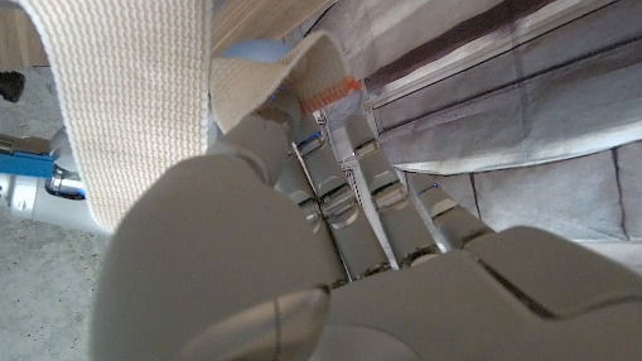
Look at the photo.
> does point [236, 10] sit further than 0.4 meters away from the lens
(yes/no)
yes
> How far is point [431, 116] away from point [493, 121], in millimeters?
~117 millimeters
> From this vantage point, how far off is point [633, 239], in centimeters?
~40.8 centimeters
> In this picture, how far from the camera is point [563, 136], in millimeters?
~409 millimeters
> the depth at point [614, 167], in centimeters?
~39.2 centimeters
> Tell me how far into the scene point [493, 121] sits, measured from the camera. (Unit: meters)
~0.481 meters
